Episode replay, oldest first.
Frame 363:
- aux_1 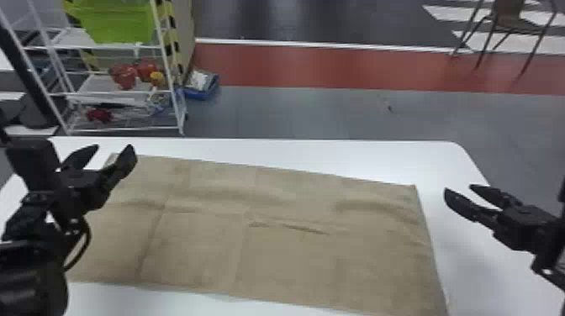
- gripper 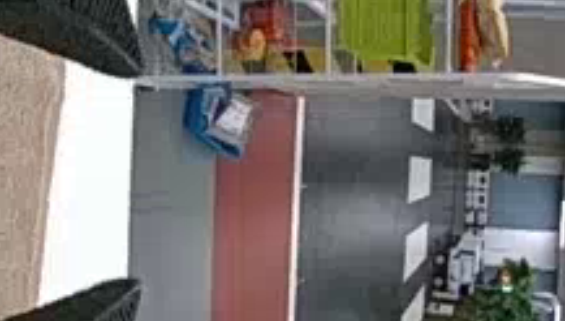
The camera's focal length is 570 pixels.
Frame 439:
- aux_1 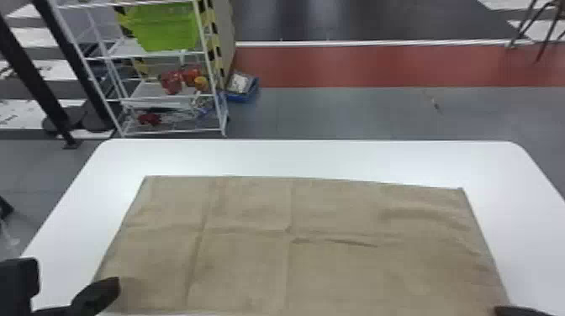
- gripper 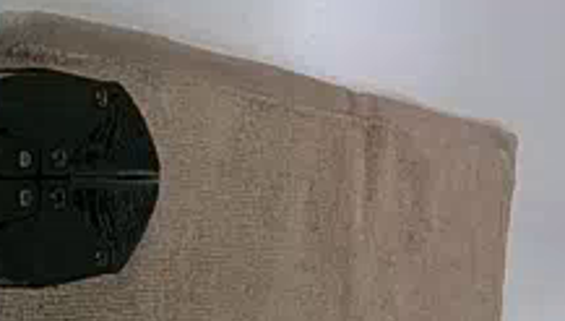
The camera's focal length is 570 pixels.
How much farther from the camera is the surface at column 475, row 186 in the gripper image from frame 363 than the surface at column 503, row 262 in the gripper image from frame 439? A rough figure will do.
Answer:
11.9m
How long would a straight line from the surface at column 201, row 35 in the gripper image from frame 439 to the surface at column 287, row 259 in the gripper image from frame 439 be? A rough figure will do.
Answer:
~0.1m
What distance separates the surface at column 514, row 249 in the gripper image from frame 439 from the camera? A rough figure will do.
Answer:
~0.4m
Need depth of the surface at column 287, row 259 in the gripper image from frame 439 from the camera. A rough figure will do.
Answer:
~0.3m
